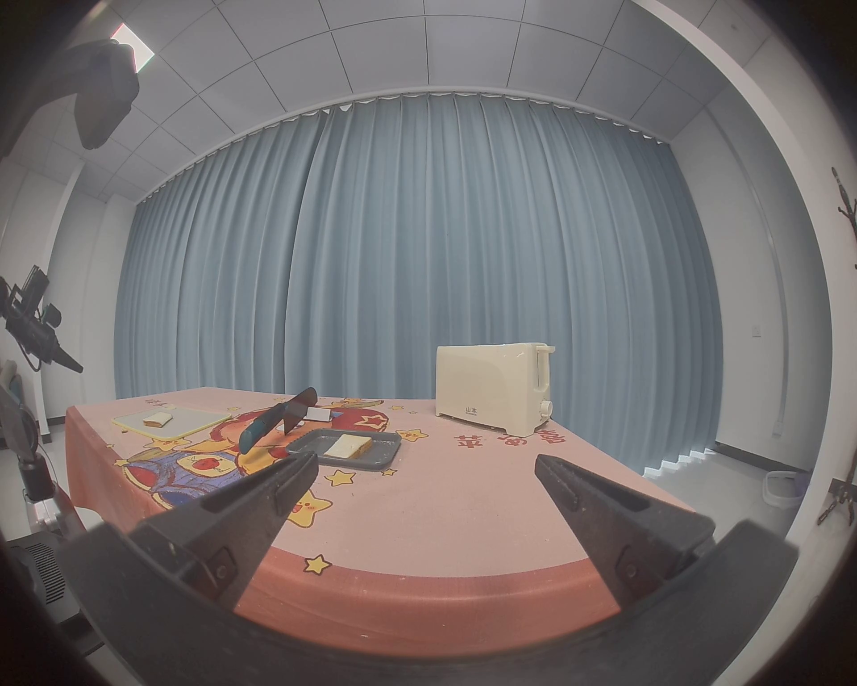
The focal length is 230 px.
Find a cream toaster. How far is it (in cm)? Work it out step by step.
Pixel: (498, 386)
Opposite edges: (493, 427), (496, 345)
Size in pixels = sqrt((496 - 493)**2 + (427 - 345)**2) = 82 px
Physical size ~ 14.8 cm
Depth = focal length * physical size / size in pixels = 230 * 14.8 / 82 = 41.5 cm
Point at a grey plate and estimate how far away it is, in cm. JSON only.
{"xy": [379, 456], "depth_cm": 29.9}
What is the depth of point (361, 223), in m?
1.22
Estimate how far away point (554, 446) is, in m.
0.32
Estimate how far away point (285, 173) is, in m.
1.28
